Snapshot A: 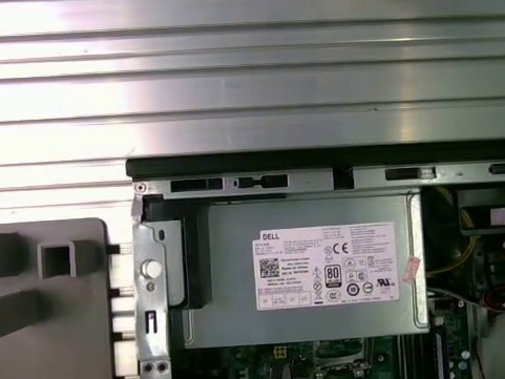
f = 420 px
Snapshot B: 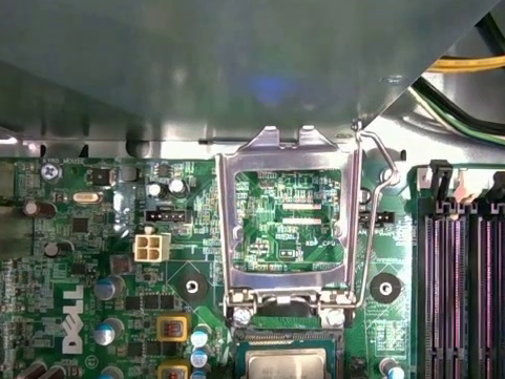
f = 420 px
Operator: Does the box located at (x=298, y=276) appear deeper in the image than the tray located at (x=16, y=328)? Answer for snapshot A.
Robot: No.
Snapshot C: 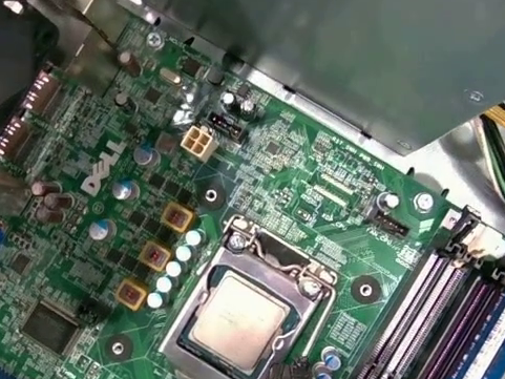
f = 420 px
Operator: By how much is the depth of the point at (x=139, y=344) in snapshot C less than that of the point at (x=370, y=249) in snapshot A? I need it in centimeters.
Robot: 4.9
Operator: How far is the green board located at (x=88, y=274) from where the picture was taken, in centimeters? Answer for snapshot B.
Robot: 16.1
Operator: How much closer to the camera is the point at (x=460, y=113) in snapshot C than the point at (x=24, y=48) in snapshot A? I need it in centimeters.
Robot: 28.0
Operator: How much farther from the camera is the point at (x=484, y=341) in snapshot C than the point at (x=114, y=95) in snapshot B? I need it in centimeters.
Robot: 3.5
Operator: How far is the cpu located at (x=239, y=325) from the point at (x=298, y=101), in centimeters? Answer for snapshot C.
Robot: 9.9
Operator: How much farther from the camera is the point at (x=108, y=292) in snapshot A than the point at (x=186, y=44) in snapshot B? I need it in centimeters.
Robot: 29.2
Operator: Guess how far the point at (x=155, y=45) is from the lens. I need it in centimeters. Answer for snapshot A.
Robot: 40.0
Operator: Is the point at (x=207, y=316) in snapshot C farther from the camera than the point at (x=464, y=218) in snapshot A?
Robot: No.
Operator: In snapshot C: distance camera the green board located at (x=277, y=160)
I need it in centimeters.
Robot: 17.7
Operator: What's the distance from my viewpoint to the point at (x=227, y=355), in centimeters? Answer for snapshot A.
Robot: 35.3
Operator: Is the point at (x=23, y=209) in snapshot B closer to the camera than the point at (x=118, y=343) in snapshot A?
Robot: Yes.
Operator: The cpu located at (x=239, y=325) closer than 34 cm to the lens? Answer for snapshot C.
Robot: Yes.
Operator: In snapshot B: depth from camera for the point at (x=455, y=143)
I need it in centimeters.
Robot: 16.9
